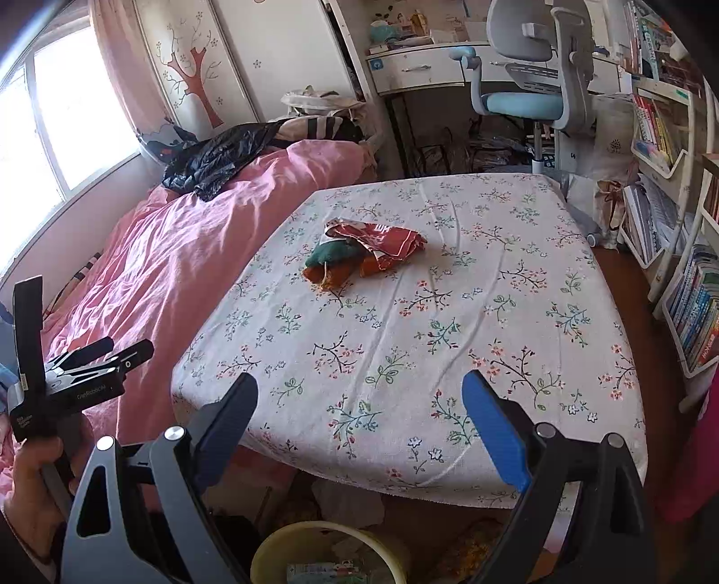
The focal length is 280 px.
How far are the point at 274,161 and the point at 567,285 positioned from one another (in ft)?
2.564

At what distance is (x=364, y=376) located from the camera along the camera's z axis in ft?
0.762

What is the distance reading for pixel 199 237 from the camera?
0.449m

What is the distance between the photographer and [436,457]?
6.45 inches

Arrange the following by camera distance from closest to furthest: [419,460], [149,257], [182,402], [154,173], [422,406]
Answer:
[419,460] < [422,406] < [182,402] < [149,257] < [154,173]

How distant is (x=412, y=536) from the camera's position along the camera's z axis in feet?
1.313

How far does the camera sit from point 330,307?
1.016 feet

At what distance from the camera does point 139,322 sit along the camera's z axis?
337 mm

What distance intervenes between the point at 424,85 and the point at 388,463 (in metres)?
1.343

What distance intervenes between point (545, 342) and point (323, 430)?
20.0 centimetres

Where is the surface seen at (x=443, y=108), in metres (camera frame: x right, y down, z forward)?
(0.520, -1.193, 1.345)

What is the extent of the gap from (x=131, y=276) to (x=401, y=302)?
76.8 cm

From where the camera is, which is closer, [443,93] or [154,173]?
[154,173]

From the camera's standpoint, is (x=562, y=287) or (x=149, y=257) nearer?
(x=562, y=287)

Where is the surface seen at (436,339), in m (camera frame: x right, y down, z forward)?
(0.069, 0.034, 0.240)

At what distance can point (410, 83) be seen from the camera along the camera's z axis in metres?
0.938

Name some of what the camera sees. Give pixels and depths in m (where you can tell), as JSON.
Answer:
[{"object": "wrapper", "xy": [382, 237], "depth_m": 0.339}, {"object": "yellow-rimmed bin", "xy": [324, 555]}]

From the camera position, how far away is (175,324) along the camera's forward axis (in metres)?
0.338
